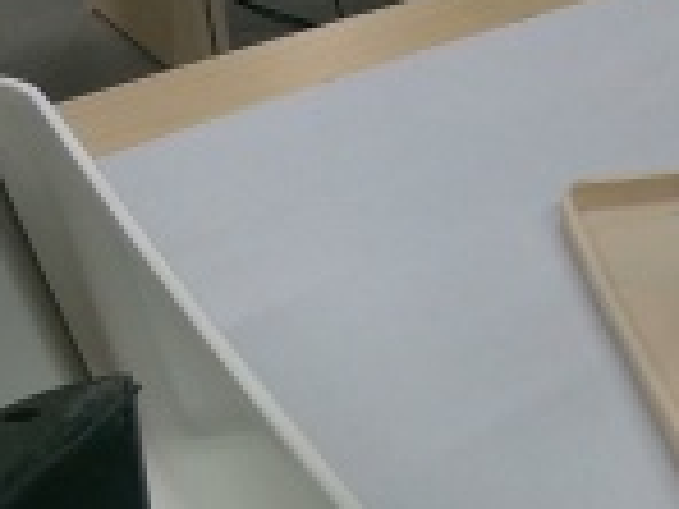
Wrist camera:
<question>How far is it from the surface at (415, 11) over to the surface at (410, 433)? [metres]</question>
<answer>0.340 m.</answer>
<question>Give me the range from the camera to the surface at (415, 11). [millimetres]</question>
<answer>566 mm.</answer>
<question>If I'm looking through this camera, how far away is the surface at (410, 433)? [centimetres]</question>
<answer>28.2 cm.</answer>
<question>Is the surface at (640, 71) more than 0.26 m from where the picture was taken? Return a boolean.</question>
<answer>True</answer>
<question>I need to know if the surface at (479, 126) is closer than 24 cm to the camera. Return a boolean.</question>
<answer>False</answer>
